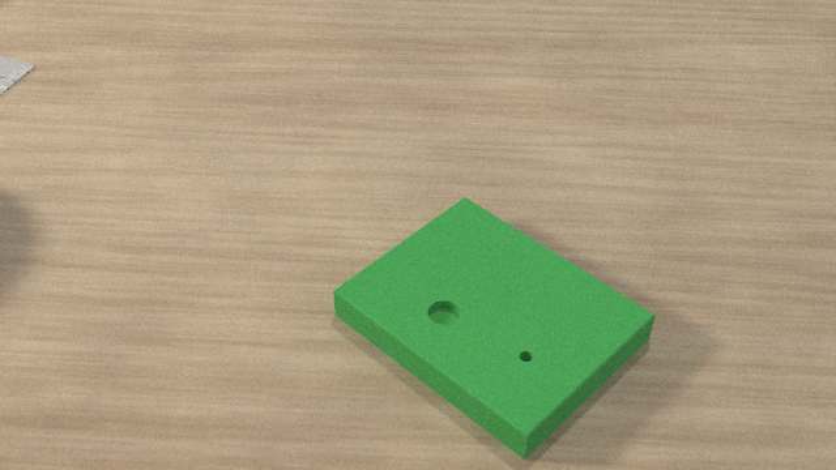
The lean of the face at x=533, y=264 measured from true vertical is 90 deg.
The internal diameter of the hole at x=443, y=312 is 0.011 m.
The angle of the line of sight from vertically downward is 46 deg.
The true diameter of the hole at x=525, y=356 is 0.004 m.
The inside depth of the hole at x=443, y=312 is 0.004 m.
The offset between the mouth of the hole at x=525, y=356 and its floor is 0.004 m.
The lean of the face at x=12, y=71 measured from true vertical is 90 deg.
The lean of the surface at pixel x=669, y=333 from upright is 90 deg.
